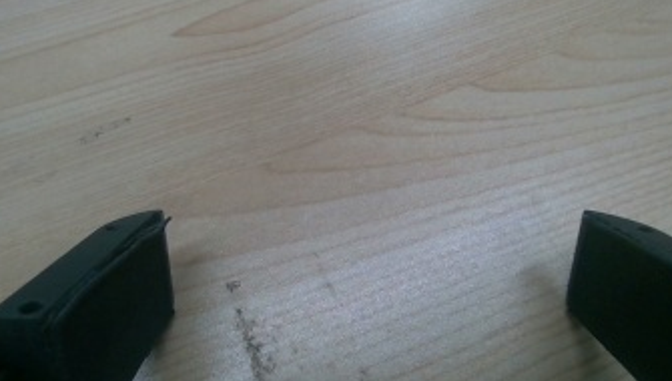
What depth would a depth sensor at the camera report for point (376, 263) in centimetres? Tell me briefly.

Approximately 10.2 centimeters.

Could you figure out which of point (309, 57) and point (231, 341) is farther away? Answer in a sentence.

Point (309, 57) is more distant.

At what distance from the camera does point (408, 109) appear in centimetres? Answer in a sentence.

That's 12.2 centimeters.

